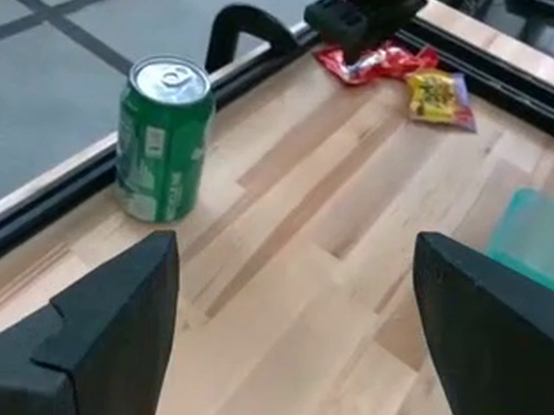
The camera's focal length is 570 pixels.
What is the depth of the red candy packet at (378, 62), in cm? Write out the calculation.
True size ≈ 13.9 cm
Edge pixels: (324, 67), (437, 57)
Size in the image = sqrt((437 - 324)^2 + (67 - 57)^2) = 113 px
Depth = focal length * true size / size in the image = 570 * 13.9 / 113 = 70.1 cm
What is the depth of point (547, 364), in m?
0.068
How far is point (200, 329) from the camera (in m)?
0.393
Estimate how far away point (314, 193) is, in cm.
50.9
